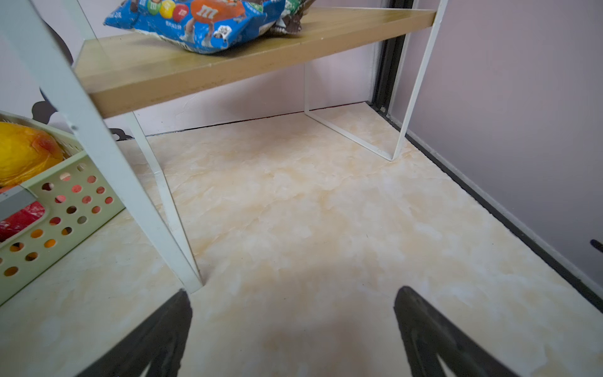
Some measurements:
For this image, determine the depth of the spot at column 193, row 122. In centimetres, please. Roughly is fine. Number only. Answer: 45
For this image, determine the depth of the spot at column 316, row 292. In centimetres, please. Roughly is fine. Number only. Answer: 18
For this image, determine the depth of the spot at column 385, row 216. In centimetres, please. Roughly is fine. Number only. Answer: 24
For this image, determine the depth of the spot at column 90, row 303. In centimetres, please. Roughly is fine. Number only. Answer: 19
For this image, determine the depth of the spot at column 462, row 251. In centimetres, please. Roughly is fine. Number only. Answer: 20
For this image, determine the depth of the spot at column 362, row 300. In centimetres, please. Roughly is fine. Number only. Answer: 18
